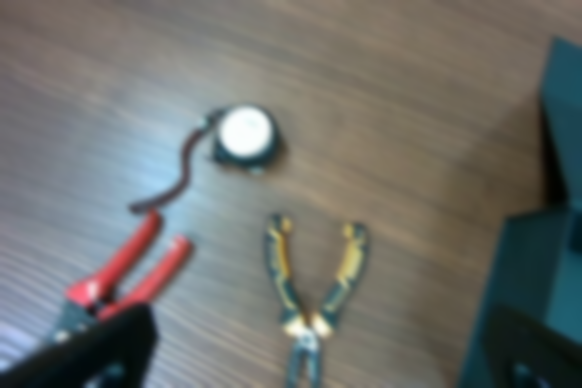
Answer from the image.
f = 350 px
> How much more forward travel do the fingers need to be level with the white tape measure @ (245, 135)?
approx. 8.7 inches
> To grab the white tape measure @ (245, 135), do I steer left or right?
left
